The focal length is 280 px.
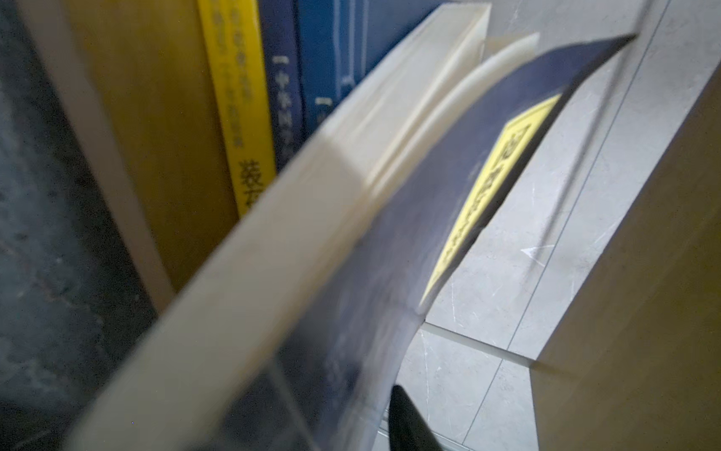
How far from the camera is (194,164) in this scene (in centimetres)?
6.0

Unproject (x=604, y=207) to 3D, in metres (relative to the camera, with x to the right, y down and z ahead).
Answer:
(0.267, -0.017, 0.339)

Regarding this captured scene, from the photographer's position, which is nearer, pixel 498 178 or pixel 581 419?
pixel 498 178

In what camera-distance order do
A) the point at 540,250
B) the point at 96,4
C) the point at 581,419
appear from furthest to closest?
1. the point at 540,250
2. the point at 581,419
3. the point at 96,4

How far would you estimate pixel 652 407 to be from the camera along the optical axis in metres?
0.15

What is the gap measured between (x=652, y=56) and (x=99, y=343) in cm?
42.8

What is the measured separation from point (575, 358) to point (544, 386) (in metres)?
0.05

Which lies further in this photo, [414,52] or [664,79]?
[664,79]

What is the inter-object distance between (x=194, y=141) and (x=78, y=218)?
0.142 ft

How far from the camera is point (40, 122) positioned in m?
0.06

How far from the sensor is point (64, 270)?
6.8 cm

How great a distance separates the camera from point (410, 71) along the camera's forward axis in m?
0.07

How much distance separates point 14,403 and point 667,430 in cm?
23.8

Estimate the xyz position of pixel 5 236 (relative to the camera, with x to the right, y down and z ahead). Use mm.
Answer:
(-80, 2, 56)

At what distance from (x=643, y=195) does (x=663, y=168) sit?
0.055 feet

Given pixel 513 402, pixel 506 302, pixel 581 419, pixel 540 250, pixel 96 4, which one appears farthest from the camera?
pixel 513 402

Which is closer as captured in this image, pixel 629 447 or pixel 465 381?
pixel 629 447

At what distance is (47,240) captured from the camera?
64 mm

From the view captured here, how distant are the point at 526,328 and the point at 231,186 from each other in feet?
1.57

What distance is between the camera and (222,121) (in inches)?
2.44

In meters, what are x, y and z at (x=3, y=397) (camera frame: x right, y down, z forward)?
(-0.088, 0.039, 0.060)

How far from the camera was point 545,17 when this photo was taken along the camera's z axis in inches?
11.40

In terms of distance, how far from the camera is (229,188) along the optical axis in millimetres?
70
